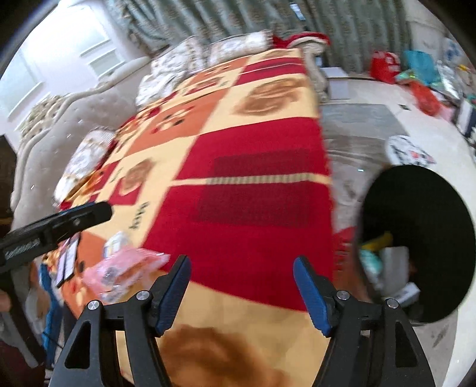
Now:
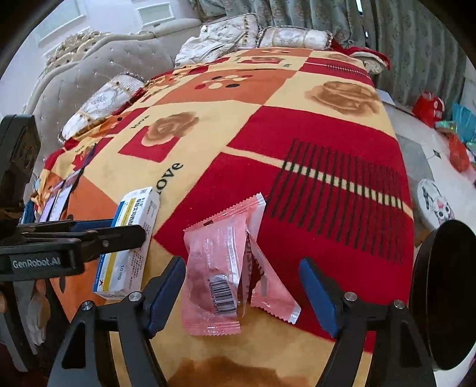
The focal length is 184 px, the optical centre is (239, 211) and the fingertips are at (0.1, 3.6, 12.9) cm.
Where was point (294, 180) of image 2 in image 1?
[219, 190]
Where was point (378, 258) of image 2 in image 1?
[297, 228]
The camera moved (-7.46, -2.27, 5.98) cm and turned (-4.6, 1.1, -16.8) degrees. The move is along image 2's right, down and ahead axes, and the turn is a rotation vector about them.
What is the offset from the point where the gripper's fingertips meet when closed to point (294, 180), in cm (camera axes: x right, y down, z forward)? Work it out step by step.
In image 1: (219, 190)
Lens distortion: small
Without the rotation = (219, 190) rotated by (4.6, -1.1, 16.8) degrees = (224, 170)
Disparity in x = 224 - 294 = -70 px
Pixels from centre = 224 - 239 = -15 px
Depth = (focal length × move right - pixels from centre × move ahead) / disparity = (184 × (-7.46) - (-15) × 5.98) / (-70) = (-1372.64 - (-89.7)) / (-70) = -1282.94 / (-70) = 18.3 cm
Right of the camera ≈ 5.6 cm
Down from the camera ≈ -3.2 cm
Offset = (right, down, depth) - fingertips = (5.6, -3.2, 18.3) - (0.1, 3.6, 12.9) = (5.5, -6.8, 5.4) cm
If I closed now, would that point be between the fingertips? no
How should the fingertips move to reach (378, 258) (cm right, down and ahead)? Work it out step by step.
In image 1: (297, 228)
Lens distortion: too large to triangulate
Depth ≈ 11.6 cm
Right of the camera ≈ 11.4 cm
Down from the camera ≈ 3.8 cm
Offset = (right, down, depth) - fingertips = (11.4, 3.8, 11.6) - (0.1, 3.6, 12.9) = (11.3, 0.2, -1.3) cm
If I closed now, would that point be between the fingertips? no
